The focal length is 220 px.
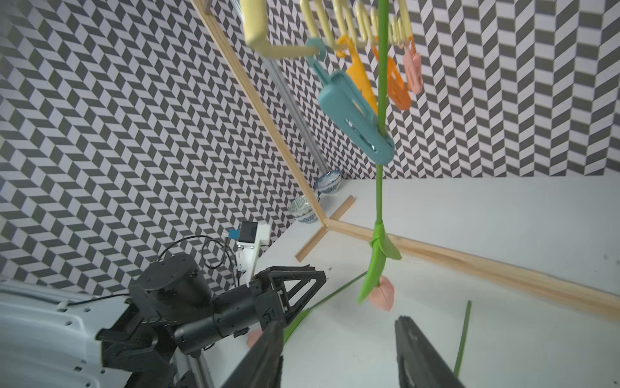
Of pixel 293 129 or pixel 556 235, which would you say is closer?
pixel 556 235

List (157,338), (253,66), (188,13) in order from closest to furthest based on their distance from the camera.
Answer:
(157,338) → (188,13) → (253,66)

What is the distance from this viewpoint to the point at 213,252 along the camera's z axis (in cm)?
72.7

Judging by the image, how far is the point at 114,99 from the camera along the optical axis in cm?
53.9

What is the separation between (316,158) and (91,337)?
79.6 centimetres

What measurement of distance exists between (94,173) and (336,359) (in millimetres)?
689

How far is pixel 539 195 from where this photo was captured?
1.397ft

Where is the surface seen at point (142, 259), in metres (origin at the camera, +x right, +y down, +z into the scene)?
(-0.524, 0.149, 0.616)

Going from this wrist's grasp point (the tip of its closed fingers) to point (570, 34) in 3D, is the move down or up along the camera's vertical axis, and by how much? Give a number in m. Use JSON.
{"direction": "up", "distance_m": 0.291}

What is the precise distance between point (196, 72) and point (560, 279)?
0.931 meters

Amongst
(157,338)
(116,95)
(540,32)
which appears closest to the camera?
(157,338)

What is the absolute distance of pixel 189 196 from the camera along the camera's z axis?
2.214 feet

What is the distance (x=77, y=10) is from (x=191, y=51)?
220mm

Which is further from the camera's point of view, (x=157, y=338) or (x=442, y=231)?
(x=442, y=231)

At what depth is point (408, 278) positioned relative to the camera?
422 millimetres

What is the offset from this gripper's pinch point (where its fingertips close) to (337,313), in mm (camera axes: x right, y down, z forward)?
(23, 154, 337)

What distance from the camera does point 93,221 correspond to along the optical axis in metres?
0.542

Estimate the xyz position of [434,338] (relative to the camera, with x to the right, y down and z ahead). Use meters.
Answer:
(0.164, 0.190, 0.328)

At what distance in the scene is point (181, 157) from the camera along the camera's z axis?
0.648 metres

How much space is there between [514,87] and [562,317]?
1.194 ft

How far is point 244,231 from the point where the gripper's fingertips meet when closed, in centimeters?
27.6

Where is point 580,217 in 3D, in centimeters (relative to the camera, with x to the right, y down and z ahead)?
(42.6, 2.0, 36.1)

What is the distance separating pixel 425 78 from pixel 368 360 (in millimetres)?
544

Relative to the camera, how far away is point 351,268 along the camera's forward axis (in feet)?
1.659

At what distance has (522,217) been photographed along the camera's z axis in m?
0.409

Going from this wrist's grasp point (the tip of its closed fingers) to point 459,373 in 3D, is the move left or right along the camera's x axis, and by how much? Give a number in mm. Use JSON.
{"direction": "right", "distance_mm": 174}
